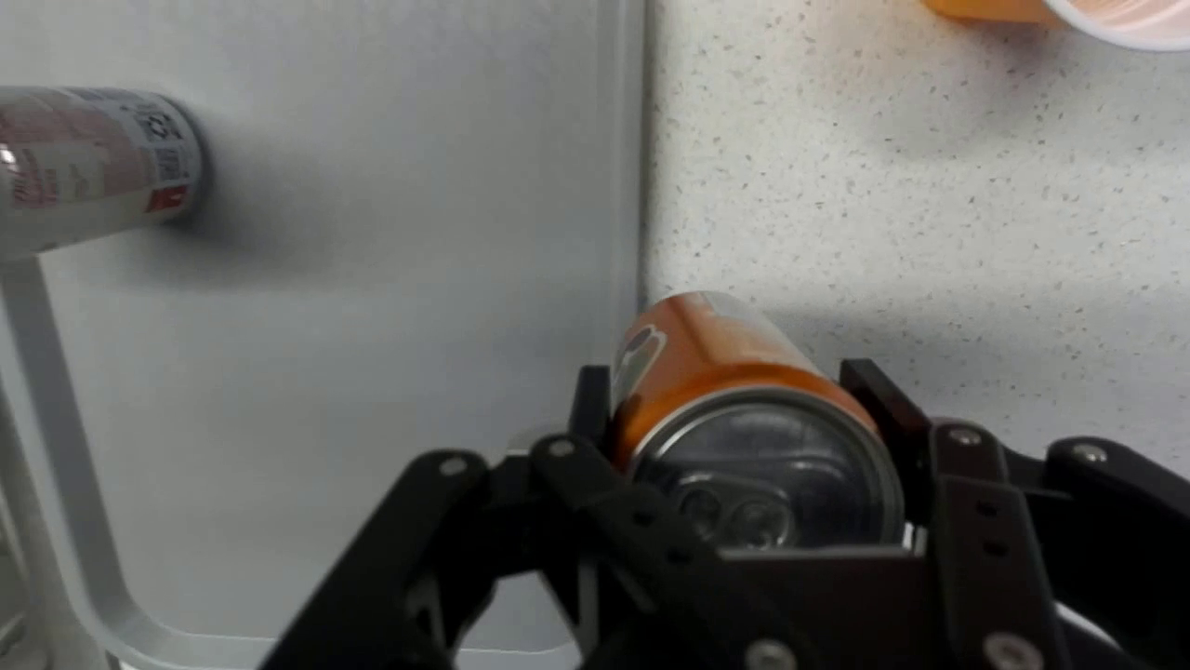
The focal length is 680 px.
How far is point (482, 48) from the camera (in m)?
0.28
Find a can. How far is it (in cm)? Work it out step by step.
Pixel: (100, 154)
Edges: (101, 88), (101, 235)
Apparent size = 235 - 88 = 147 px
Real size ≈ 5.3 cm
Distance = focal length · real size / apparent size = 680 · 5.3 / 147 = 24.5 cm
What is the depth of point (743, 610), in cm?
7.7
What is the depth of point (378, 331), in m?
0.33
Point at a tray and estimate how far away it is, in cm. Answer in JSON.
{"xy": [320, 333], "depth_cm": 32.9}
